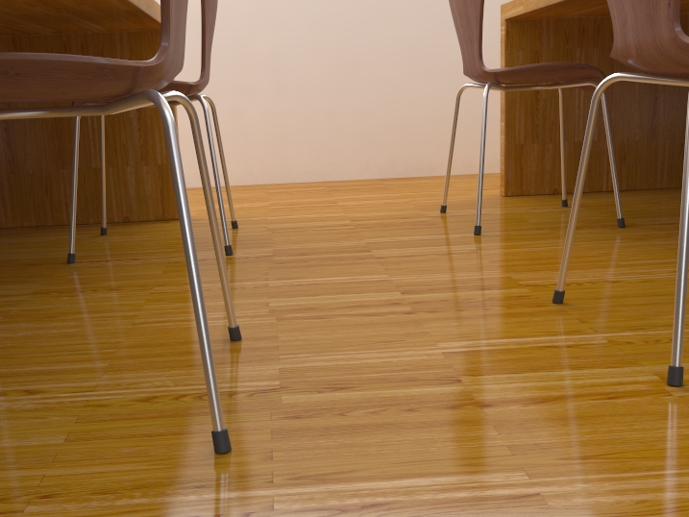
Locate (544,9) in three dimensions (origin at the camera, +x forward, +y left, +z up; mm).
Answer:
(2389, -551, 689)

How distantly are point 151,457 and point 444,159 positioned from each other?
2852 mm

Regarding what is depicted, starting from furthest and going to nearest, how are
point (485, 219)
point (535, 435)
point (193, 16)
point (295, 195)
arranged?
point (193, 16) > point (295, 195) > point (485, 219) > point (535, 435)

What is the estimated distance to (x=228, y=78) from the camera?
3.43 metres

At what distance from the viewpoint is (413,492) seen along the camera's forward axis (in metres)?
0.76

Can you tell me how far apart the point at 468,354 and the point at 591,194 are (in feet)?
5.80

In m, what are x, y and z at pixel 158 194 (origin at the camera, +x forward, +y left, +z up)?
(2.54, 0.56, 0.19)

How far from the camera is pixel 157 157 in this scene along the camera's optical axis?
2525mm

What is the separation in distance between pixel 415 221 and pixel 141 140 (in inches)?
33.4

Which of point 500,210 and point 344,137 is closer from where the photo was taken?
point 500,210

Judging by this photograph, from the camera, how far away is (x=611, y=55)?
1.26 meters

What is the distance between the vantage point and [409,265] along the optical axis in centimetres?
176

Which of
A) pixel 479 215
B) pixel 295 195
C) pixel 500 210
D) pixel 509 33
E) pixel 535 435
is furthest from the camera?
pixel 295 195

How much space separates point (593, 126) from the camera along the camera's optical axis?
4.31 ft

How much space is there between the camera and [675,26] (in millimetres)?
1054

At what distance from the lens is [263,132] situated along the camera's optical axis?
3.48m

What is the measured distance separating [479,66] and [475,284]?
794 millimetres

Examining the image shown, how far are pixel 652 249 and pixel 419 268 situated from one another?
52 cm

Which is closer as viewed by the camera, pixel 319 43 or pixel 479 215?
pixel 479 215

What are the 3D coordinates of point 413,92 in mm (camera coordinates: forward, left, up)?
(3508, -282, 677)

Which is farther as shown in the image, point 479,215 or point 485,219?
point 485,219

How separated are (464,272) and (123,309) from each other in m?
0.66

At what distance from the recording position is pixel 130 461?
0.85m
